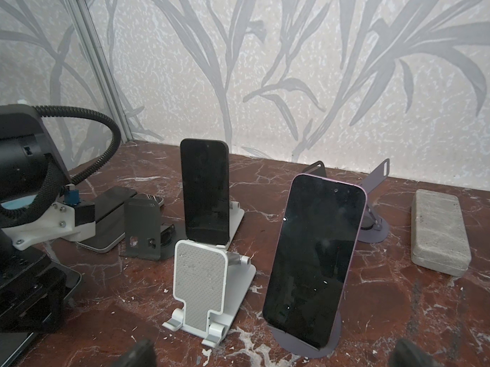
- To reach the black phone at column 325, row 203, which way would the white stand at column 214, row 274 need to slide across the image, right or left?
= right
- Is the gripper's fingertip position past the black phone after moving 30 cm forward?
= yes
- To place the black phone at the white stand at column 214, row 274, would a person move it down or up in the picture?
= down
